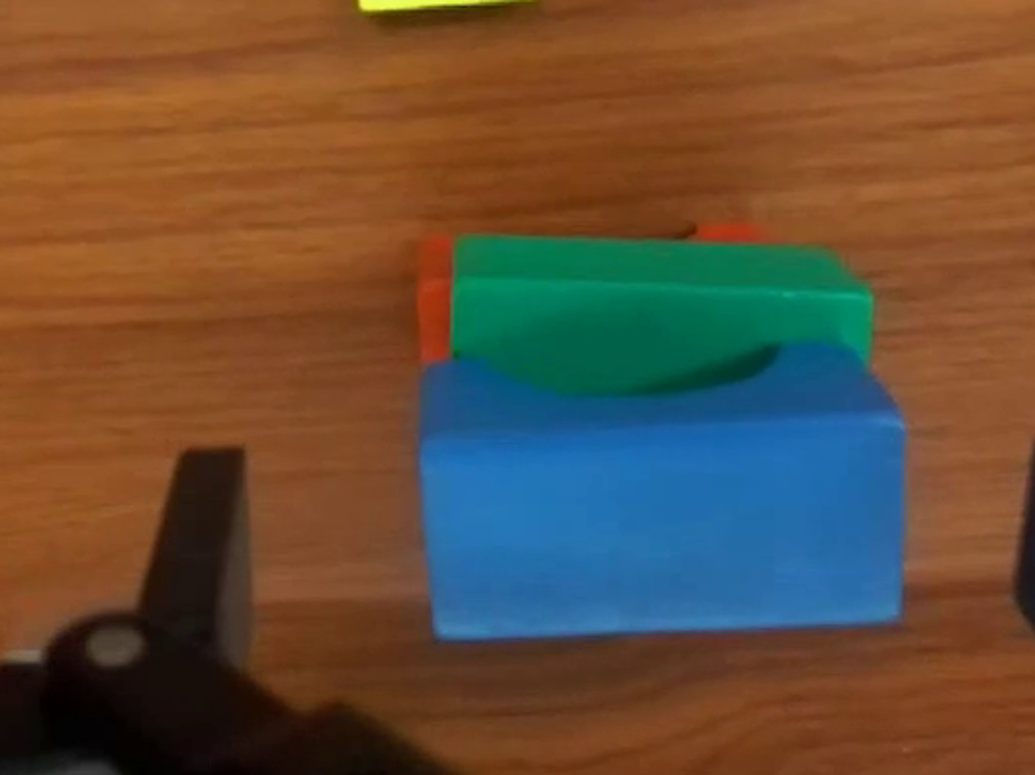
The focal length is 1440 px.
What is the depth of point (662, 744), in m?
0.306
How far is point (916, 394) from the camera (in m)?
0.279
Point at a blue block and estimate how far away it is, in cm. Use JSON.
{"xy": [689, 511], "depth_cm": 18.1}
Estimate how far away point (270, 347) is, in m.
0.279
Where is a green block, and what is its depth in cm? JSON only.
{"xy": [595, 316], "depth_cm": 20.6}
